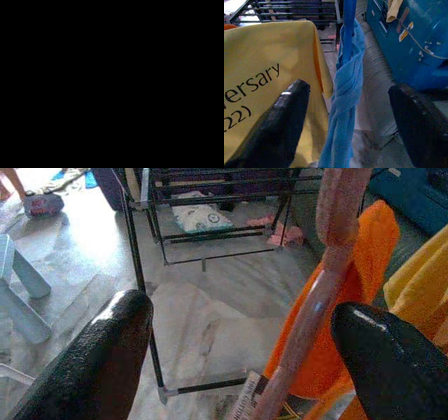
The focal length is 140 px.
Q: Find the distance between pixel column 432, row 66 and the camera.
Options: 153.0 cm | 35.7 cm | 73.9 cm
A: 35.7 cm
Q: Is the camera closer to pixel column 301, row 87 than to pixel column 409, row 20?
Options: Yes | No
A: Yes
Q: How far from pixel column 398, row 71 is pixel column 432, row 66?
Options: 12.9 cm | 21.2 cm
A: 12.9 cm
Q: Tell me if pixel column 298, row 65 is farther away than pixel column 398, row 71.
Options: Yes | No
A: No
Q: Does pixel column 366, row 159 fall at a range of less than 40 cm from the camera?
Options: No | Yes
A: No
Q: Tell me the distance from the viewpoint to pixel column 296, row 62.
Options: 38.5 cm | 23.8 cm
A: 23.8 cm
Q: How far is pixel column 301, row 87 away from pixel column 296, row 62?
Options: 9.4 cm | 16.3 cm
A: 16.3 cm
